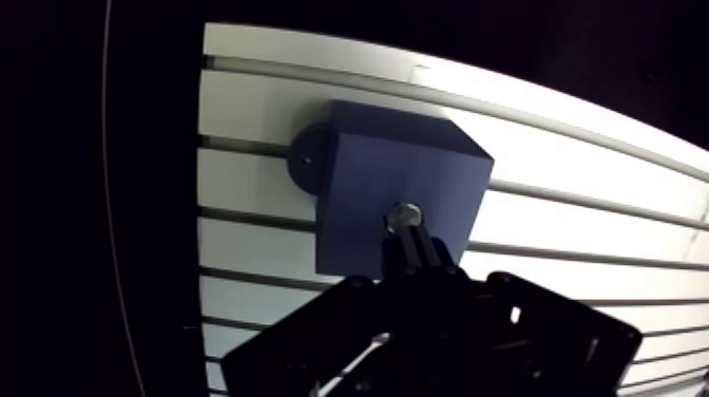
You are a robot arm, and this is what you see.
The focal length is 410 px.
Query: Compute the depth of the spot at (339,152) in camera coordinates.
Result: Roughly 175 mm.
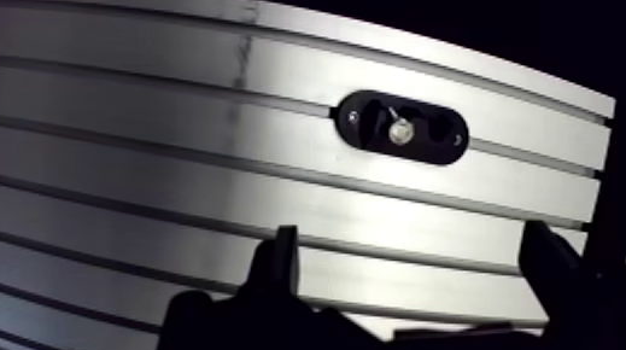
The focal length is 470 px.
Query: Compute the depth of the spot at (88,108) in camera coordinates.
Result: Roughly 330 mm.
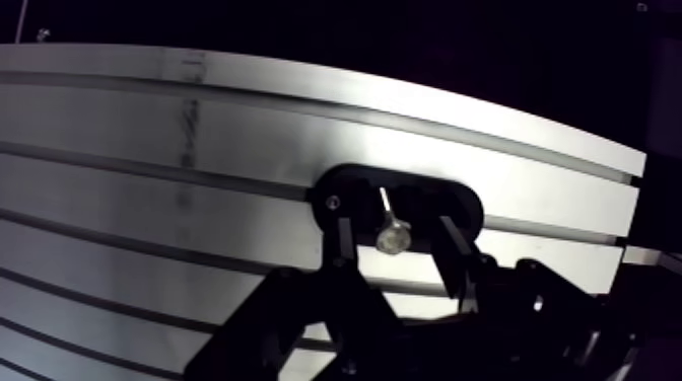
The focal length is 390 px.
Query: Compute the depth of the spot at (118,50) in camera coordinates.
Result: Roughly 200 mm.
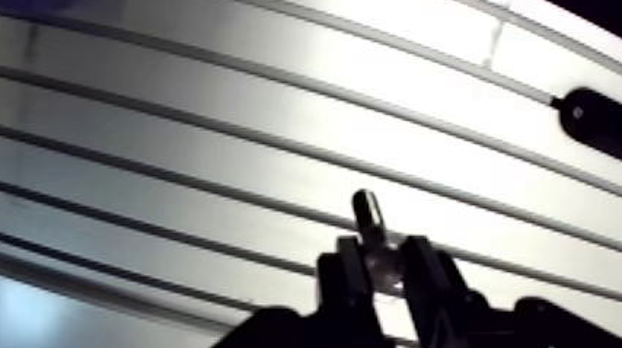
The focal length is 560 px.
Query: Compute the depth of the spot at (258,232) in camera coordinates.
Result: Roughly 450 mm.
